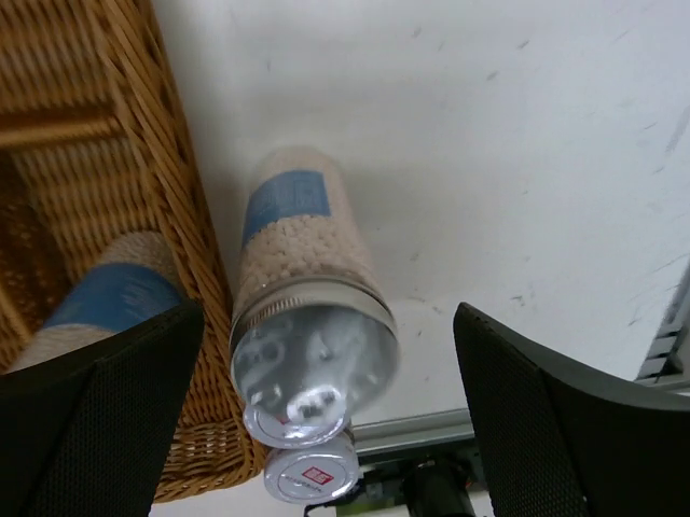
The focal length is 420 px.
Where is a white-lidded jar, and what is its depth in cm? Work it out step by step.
Pixel: (317, 474)
Edges: (264, 484), (358, 462)
Size in pixels = √((358 - 264)² + (484 - 462)²) = 97 px
Actual size ≈ 6.1 cm
Distance = focal length × actual size / size in pixels = 420 × 6.1 / 97 = 26.4 cm
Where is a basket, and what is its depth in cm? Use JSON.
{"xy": [97, 156], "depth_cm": 23.1}
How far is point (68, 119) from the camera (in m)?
0.178
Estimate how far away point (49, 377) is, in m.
0.081
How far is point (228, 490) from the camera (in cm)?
41.5
